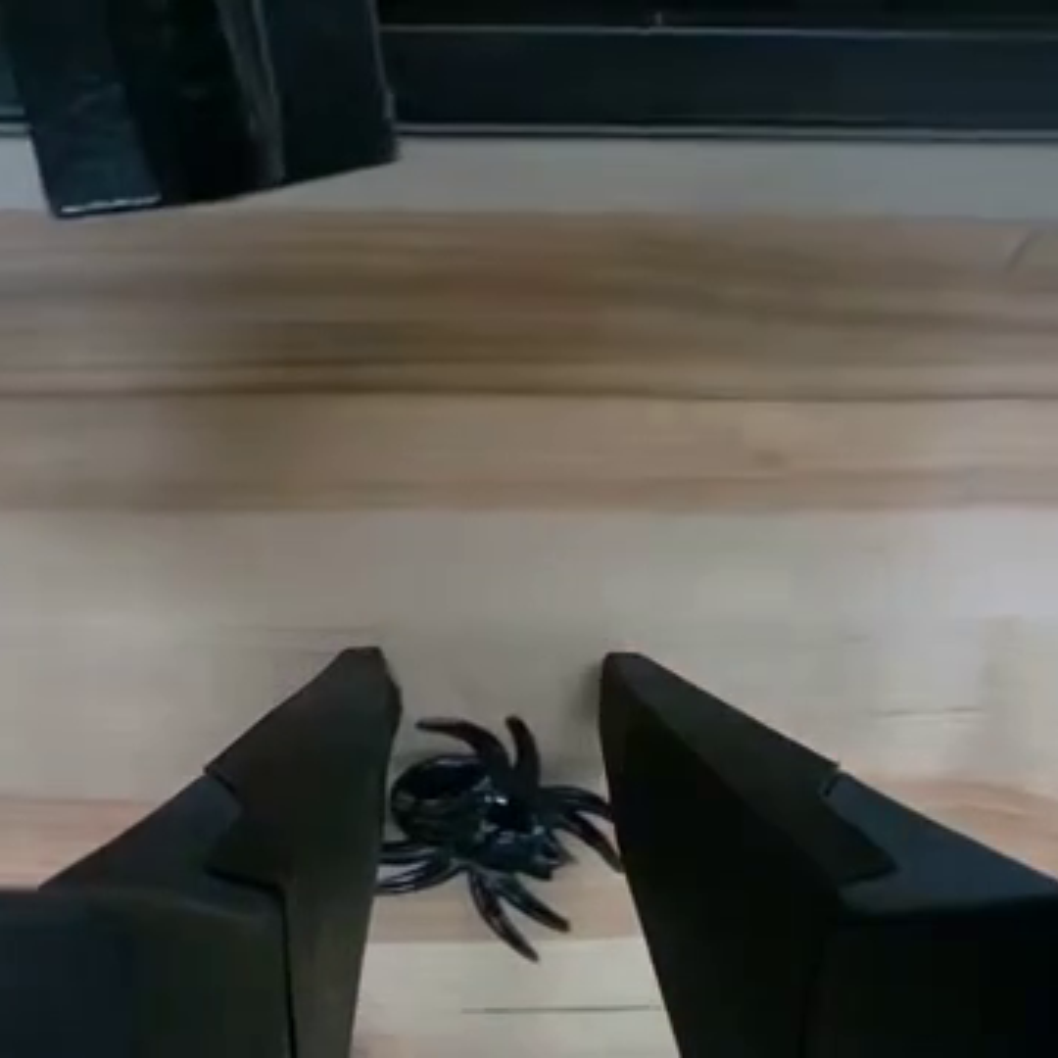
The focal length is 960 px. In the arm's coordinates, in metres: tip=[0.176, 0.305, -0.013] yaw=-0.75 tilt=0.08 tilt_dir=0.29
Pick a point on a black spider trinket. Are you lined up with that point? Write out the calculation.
Black spider trinket: pixel (483, 827)
Spot straight below the gripper: (508, 702)
Error right in the picture ≈ -0.003 m
Error up in the picture ≈ -0.013 m
Picture right, in the arm's axes = (cos(yaw), sin(yaw)) = (cos(-0.75), sin(-0.75)) = (0.732, -0.682)
Picture up, in the arm's axes = (-sin(yaw), cos(yaw)) = (0.682, 0.732)
Move = error right * picture right + error up * picture up = -0.003 * (0.732, -0.682) + (-0.013) * (0.682, 0.732) = (-0.011, -0.007) m
Target = tip + move = (0.176, 0.305) + (-0.011, -0.007) = (0.165, 0.298) m
Length of the move = sqrt((-0.011)^2 + (-0.007)^2) = 0.013 m
Lined up (within 0.02 m)? 0.013 < 0.02, so yes
